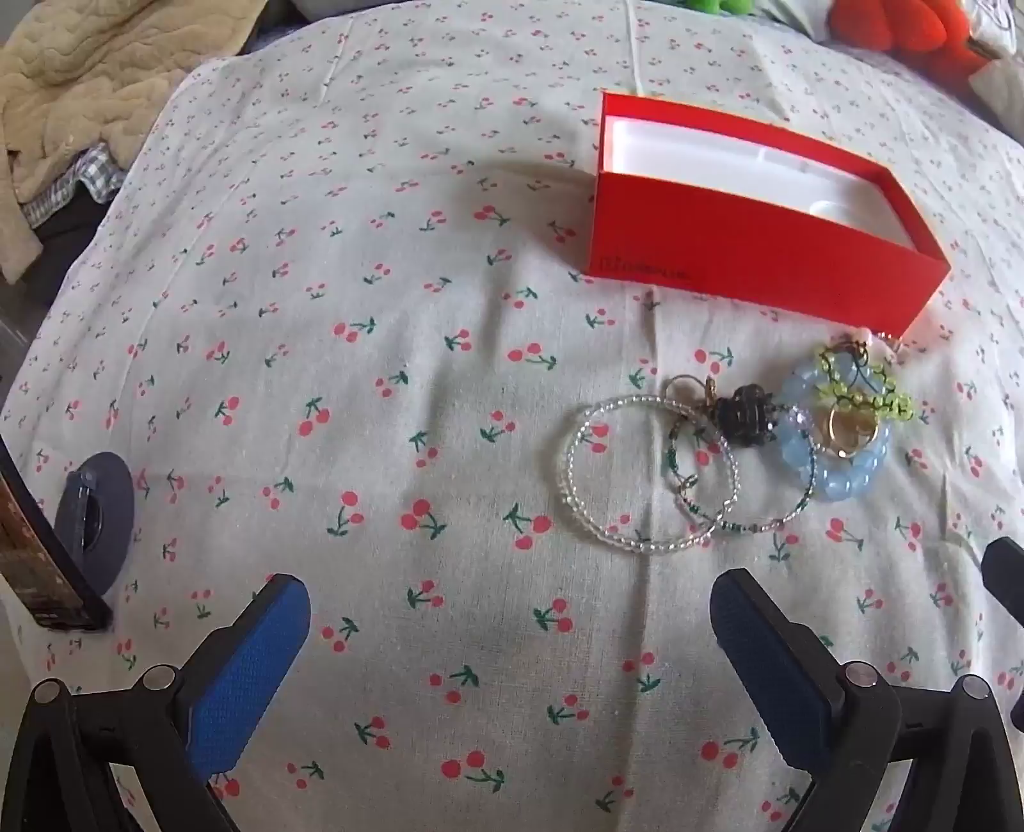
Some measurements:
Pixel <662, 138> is 4 centimeters above the tabletop.
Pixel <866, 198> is 3 centimeters above the tabletop.
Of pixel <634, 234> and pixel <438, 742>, pixel <634, 234> is higher.
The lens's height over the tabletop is 15 centimeters.
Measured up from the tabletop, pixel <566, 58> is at 2 centimeters.
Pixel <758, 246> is 3 centimeters above the tabletop.
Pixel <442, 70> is 2 centimeters above the tabletop.
